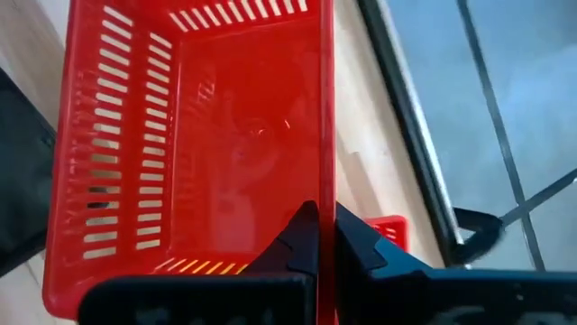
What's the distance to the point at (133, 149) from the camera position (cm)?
16.5 cm
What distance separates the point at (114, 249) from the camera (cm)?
15.1 cm
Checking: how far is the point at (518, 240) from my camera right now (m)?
1.747 m
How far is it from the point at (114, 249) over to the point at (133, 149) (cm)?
5.5 cm
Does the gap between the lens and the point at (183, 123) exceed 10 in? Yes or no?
no
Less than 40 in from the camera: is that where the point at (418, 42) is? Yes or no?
no
